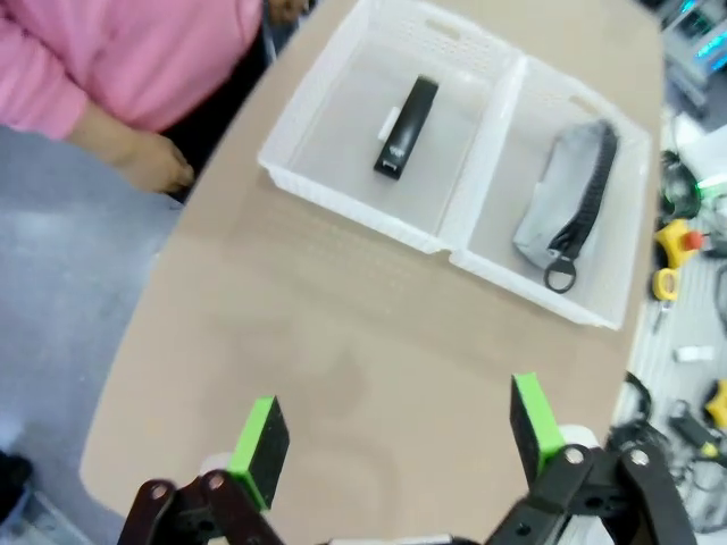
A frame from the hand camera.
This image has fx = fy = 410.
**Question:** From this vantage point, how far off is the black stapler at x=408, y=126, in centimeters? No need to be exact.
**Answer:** 43 cm.

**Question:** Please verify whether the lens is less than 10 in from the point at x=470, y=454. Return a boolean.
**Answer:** False

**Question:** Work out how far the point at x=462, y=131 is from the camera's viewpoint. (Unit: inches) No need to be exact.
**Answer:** 19 in.

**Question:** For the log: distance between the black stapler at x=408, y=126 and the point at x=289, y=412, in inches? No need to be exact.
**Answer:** 13 in.

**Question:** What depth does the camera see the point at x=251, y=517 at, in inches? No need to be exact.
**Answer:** 3 in.

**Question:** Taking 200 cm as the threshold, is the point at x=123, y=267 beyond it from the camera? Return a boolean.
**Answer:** False

